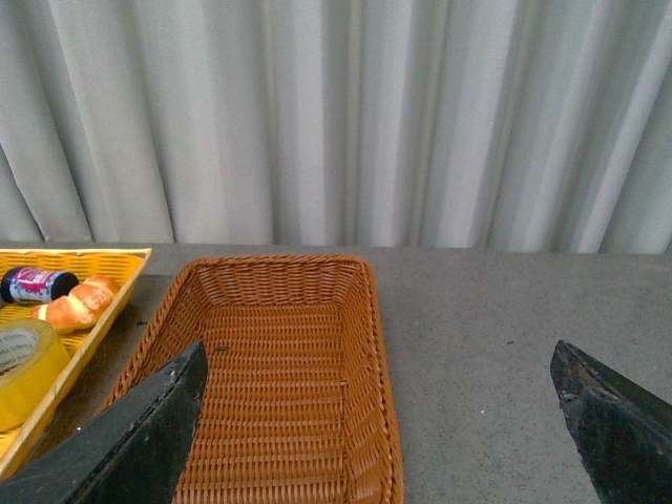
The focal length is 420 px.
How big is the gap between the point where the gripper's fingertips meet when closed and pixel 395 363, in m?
0.39

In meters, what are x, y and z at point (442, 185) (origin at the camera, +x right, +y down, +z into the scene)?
(0.174, -0.118, 0.688)

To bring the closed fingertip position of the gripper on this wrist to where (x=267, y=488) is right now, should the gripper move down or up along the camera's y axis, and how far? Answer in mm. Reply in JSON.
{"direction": "down", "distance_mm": 166}

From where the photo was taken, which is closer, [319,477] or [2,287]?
[319,477]

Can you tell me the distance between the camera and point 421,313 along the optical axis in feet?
1.83

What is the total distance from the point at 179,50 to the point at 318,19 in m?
0.20

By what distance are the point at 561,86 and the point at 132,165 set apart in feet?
2.11

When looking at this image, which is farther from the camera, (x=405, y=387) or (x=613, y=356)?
(x=613, y=356)

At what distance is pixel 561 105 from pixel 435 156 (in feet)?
0.62

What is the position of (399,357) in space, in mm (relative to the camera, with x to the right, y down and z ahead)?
(73, 116, 485)

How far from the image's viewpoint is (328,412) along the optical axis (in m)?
0.40

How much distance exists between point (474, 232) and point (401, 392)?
36.7cm

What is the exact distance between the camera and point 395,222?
704mm

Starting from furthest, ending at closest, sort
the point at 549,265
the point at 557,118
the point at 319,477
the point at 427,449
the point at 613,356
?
1. the point at 549,265
2. the point at 557,118
3. the point at 613,356
4. the point at 427,449
5. the point at 319,477

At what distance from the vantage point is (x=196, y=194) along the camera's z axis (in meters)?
0.69

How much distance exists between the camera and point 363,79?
0.62 meters

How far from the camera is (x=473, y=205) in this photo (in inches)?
26.75

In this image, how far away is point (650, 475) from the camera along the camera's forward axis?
7.2cm

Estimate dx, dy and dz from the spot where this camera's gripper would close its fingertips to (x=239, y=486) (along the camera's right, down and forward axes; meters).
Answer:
(-0.087, 0.164, 0.237)

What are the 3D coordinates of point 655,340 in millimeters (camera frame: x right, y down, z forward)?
(395, 104, 513)

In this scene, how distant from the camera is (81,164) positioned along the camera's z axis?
660 mm

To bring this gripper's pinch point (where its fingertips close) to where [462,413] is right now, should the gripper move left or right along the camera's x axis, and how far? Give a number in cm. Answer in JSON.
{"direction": "right", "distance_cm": 11.8}

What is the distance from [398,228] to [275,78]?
1.007ft

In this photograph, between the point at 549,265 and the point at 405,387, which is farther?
the point at 549,265

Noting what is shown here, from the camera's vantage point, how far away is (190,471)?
1.149ft

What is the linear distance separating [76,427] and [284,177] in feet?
1.47

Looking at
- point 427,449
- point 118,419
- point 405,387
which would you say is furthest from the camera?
point 405,387
